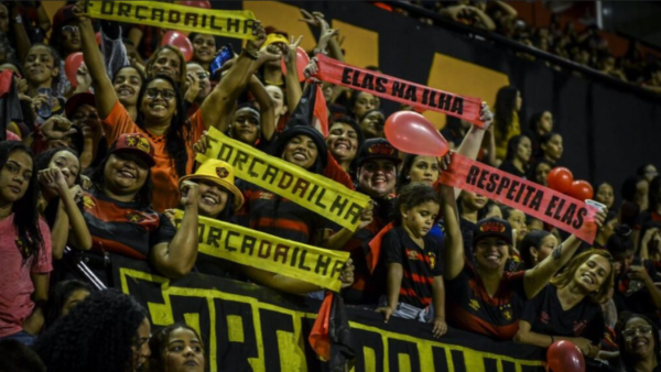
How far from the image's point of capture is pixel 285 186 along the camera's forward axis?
34.4ft

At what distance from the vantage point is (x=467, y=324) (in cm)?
1143

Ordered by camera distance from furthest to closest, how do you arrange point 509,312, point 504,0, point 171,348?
point 504,0, point 509,312, point 171,348

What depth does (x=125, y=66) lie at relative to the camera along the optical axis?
12.0 meters

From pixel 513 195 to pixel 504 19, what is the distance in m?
10.9

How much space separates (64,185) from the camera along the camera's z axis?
8.51m

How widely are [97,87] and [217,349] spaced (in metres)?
2.00

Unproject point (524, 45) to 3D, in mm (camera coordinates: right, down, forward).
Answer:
(2163, -1563, 21612)

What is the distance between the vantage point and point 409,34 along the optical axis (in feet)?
65.9

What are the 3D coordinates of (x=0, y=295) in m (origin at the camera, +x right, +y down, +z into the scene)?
(-1.37, 0.45, 8.04)

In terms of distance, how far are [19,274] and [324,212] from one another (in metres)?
2.74

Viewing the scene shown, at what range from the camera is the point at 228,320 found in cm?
954

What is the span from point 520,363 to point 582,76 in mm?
11992

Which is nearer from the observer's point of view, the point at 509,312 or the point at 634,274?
the point at 509,312

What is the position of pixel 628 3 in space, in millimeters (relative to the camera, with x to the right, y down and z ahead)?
(4732, -2895, 30850)

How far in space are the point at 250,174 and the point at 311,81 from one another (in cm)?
210

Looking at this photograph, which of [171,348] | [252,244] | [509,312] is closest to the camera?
[171,348]

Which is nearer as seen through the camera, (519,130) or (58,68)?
(58,68)

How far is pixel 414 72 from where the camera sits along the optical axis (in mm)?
20030

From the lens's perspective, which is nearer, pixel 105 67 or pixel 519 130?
pixel 105 67

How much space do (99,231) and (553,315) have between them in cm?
392

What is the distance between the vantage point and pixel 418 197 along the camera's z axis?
36.4 feet

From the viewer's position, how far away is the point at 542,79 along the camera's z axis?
22.1 metres
